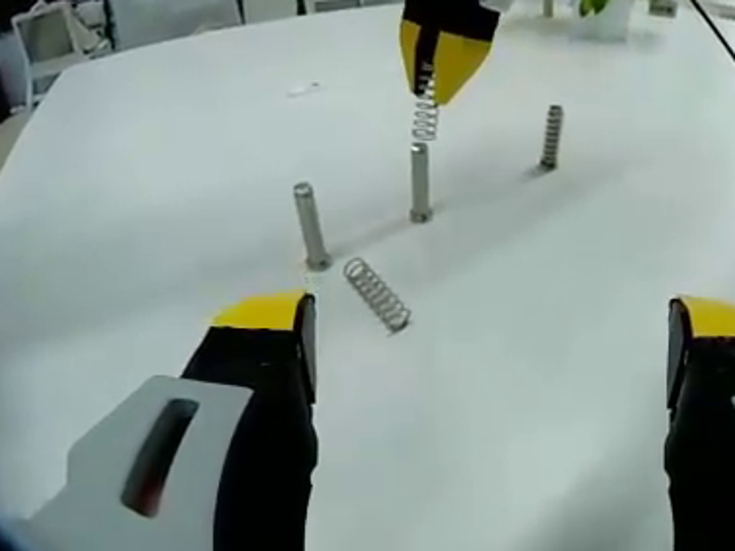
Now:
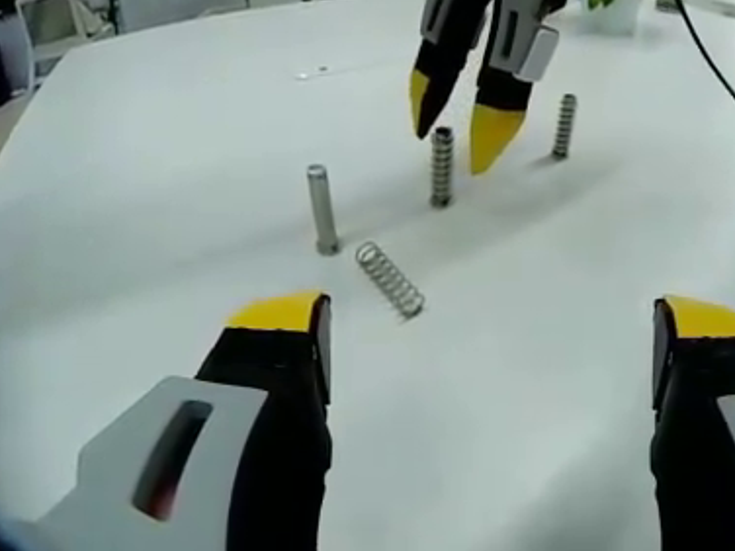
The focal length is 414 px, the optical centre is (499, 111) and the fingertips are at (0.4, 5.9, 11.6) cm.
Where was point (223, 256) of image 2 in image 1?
[215, 273]
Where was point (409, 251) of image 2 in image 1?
[396, 265]
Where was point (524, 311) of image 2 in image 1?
[511, 323]
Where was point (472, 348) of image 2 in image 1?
[458, 361]
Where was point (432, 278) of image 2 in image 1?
[420, 292]
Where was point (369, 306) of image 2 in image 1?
[357, 320]
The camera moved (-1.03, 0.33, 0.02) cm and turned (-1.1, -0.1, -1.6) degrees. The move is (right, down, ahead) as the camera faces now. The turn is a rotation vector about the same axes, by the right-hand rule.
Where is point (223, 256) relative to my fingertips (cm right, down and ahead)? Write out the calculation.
Same point in image 1: (215, 273)
Lens distortion: too large to triangulate
Estimated depth ≈ 20.6 cm
Right of the camera ≈ -17.3 cm
Down from the camera ≈ 9.1 cm
From the fingertips = (right, down, depth) - fingertips = (-17.3, 9.1, 20.6) - (0.4, 5.9, 11.6) = (-17.7, 3.2, 9.0) cm
Would closing now pinch that exact spot? no
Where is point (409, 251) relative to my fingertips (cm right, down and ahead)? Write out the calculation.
Same point in image 1: (396, 265)
Lens distortion: too large to triangulate
Estimated depth ≈ 24.4 cm
Right of the camera ≈ -5.6 cm
Down from the camera ≈ 8.7 cm
From the fingertips = (right, down, depth) - fingertips = (-5.6, 8.7, 24.4) - (0.4, 5.9, 11.6) = (-6.0, 2.8, 12.8) cm
Would closing now pinch that exact spot? no
